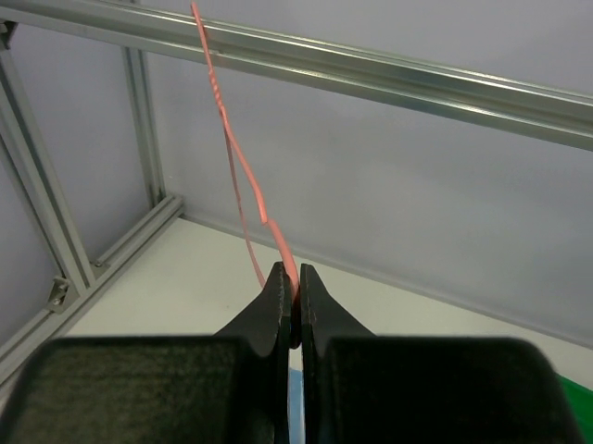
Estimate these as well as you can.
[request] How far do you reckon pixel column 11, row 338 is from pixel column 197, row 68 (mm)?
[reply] 537
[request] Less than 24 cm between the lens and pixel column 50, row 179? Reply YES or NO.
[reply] NO
